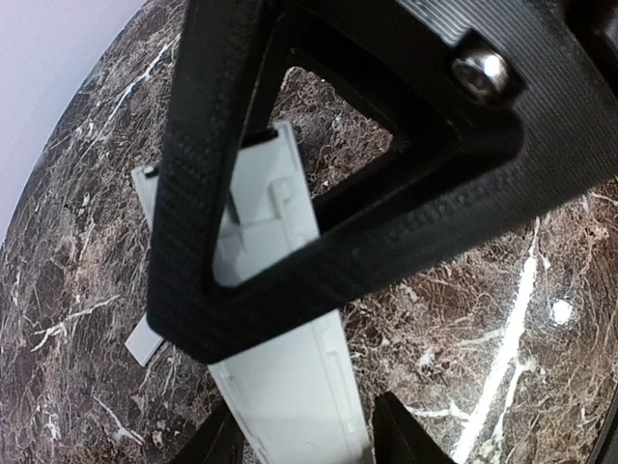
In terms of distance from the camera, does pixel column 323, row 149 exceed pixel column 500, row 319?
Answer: Yes.
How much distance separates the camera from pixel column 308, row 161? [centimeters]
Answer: ~26.2 cm.
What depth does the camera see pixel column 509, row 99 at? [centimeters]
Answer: ~3.1 cm.
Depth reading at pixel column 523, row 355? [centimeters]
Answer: ~18.5 cm.
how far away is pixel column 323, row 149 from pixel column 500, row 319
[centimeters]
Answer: ~18.7 cm.
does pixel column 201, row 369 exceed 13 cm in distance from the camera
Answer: Yes.
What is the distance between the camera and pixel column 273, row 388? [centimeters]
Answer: ~6.2 cm.
